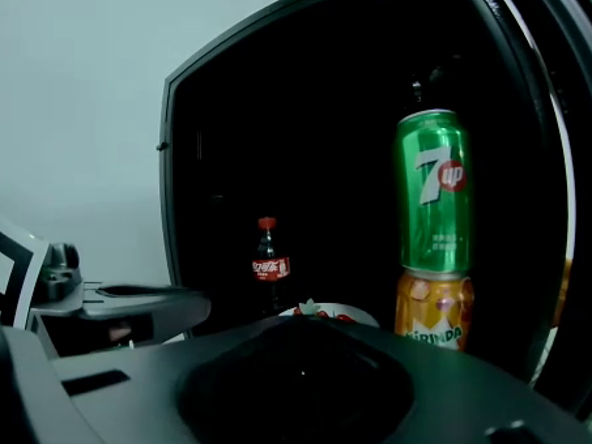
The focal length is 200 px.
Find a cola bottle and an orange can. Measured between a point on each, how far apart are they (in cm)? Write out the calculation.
Cola bottle: pixel (271, 267), depth ≈ 28.0 cm
Orange can: pixel (433, 301), depth ≈ 11.5 cm
Gap in the image plane ≈ 13.6 cm
Depth gap = 28.0 − 11.5 = 16.5 cm
Total distance = √(gap in the image plane² + depth gap²) = √(13.6² + 16.5²) = 21.4 cm
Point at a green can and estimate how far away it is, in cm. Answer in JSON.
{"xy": [433, 166], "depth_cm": 10.9}
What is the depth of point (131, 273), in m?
0.380
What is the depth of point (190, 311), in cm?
13.4
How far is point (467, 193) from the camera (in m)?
0.104
